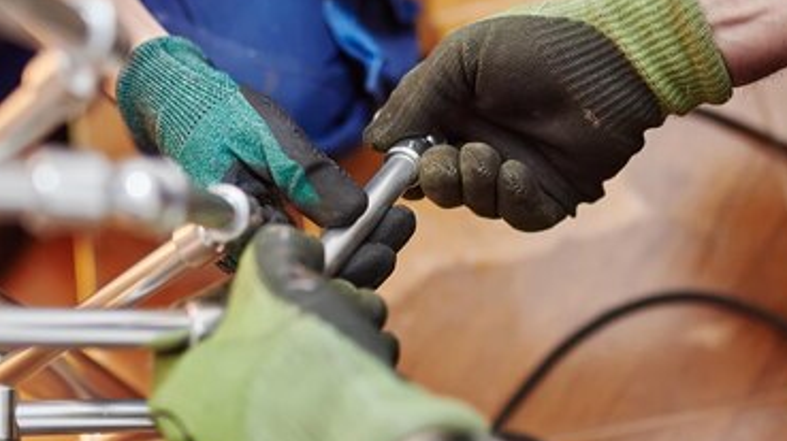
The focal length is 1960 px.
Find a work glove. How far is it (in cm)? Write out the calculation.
Position in the image: (557, 94)
Edges: (421, 167), (702, 18)
Size in the image = sqrt((702 - 421)^2 + (167 - 18)^2) = 318 px
Real size: about 17.8 cm
Distance from the camera = focal length * real size / size in the image = 1960 * 17.8 / 318 = 109.7 cm
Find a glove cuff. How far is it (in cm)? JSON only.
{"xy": [662, 30], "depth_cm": 109.5}
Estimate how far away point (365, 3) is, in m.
1.360
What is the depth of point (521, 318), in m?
1.424
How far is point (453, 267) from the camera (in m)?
1.439
